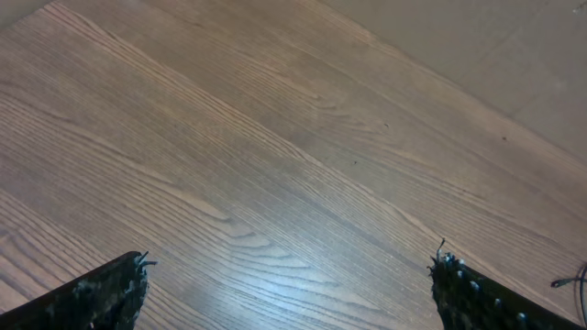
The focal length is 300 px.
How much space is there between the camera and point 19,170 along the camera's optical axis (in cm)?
38.0

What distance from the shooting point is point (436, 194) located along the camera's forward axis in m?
0.535

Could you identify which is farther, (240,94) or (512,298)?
(240,94)

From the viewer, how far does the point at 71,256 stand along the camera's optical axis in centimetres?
35.6

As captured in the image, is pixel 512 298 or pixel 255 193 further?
pixel 255 193

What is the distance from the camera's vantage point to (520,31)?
21.96 inches

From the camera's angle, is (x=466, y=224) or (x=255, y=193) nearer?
(x=255, y=193)

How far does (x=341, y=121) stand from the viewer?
551 millimetres

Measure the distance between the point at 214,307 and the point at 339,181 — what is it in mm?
264

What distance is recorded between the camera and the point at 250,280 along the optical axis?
0.396m

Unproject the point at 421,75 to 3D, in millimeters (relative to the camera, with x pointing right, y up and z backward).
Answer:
(284, 202, -665)

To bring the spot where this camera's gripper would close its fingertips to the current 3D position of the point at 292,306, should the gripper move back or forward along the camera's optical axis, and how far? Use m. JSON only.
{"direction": "forward", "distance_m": 0.301}

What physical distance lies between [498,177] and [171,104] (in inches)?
24.82

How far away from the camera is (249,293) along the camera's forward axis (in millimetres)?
390

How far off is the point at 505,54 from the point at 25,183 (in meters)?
0.840

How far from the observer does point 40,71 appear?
44.3 cm

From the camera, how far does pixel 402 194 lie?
51.7cm

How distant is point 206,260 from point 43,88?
35.1cm

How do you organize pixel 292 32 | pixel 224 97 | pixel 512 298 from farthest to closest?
pixel 292 32 → pixel 224 97 → pixel 512 298

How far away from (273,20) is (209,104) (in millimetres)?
254

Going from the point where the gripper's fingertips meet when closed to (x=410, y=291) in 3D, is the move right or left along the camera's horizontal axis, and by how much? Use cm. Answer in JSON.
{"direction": "right", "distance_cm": 17.6}

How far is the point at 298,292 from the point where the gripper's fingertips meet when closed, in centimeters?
34.0

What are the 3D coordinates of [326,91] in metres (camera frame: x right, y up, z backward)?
(0.062, 0.143, -0.572)

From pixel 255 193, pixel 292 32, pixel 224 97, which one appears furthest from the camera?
pixel 292 32

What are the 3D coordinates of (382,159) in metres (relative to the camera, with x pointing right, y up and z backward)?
(0.159, 0.010, -0.538)

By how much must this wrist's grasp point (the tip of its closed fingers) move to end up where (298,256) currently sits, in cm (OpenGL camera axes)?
(0.7, -9.6, -33.1)
